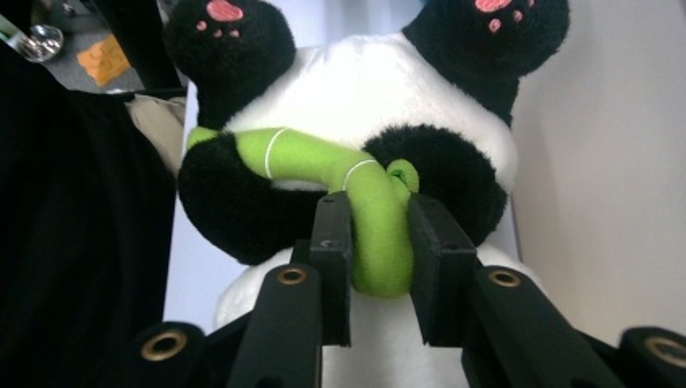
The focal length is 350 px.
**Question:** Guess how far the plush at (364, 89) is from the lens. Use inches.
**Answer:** 5.8 inches

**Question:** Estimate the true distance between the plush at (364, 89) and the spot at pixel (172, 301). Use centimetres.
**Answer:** 17.1 centimetres

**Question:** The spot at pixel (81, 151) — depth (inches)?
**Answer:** 11.5 inches

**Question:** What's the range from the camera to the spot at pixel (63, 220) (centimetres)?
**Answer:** 26.2 centimetres

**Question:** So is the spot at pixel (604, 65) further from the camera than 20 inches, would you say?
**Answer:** No

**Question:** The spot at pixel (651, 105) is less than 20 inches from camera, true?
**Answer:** Yes

